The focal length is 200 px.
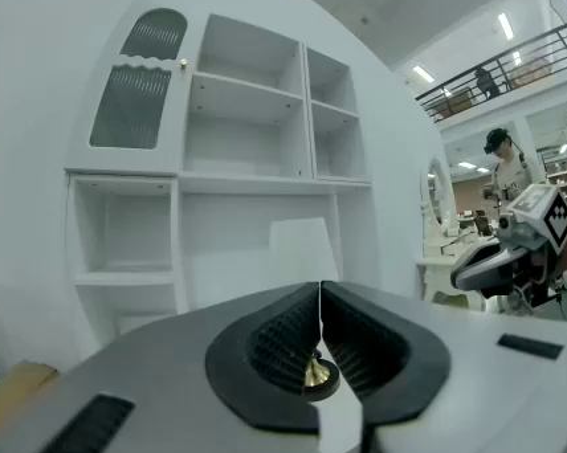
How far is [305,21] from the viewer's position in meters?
1.027

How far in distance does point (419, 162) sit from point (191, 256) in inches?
73.56

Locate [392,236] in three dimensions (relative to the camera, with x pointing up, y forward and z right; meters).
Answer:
(-0.083, 1.177, 0.700)

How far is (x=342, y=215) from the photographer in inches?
39.79

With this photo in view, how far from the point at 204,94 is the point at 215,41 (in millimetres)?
309

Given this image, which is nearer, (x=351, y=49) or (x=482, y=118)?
(x=351, y=49)

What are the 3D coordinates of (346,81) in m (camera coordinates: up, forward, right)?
(0.759, 0.837, 0.309)

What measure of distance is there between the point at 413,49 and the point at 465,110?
1667mm

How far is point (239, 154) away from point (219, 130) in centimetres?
13.3

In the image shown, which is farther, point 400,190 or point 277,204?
point 400,190

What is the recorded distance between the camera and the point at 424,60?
8.079ft

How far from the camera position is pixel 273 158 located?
0.873 metres

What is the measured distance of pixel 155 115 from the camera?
454 mm

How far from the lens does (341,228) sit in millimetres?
1027

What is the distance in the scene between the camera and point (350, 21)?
2.383 meters

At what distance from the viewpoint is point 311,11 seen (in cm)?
107.4

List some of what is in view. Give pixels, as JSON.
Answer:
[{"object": "lamp shade", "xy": [304, 252]}]
